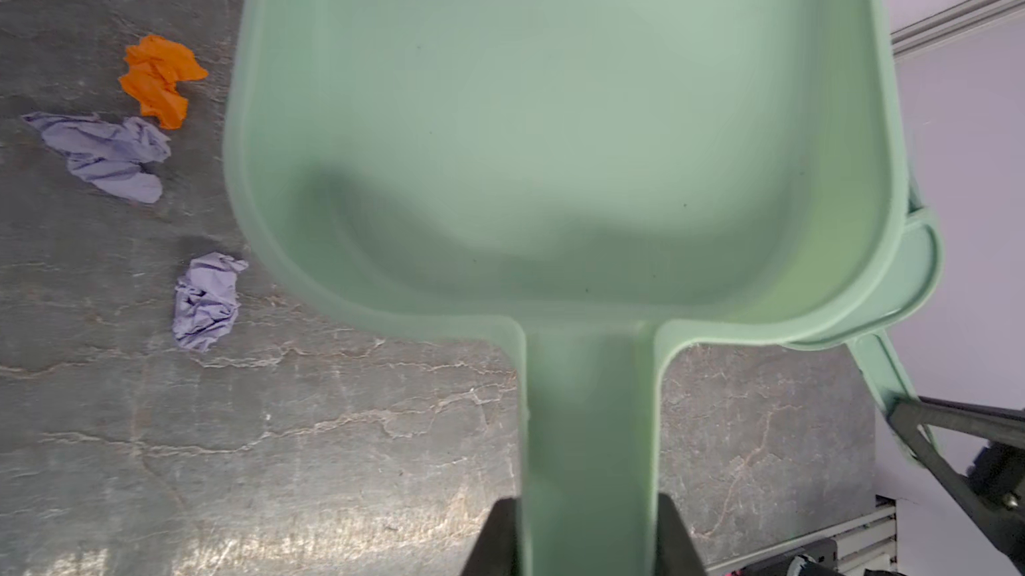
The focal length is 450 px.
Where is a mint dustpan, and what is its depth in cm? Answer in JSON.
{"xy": [561, 137], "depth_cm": 11.9}
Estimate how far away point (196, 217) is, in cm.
22.5
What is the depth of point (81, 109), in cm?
20.4
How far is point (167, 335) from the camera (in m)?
0.216
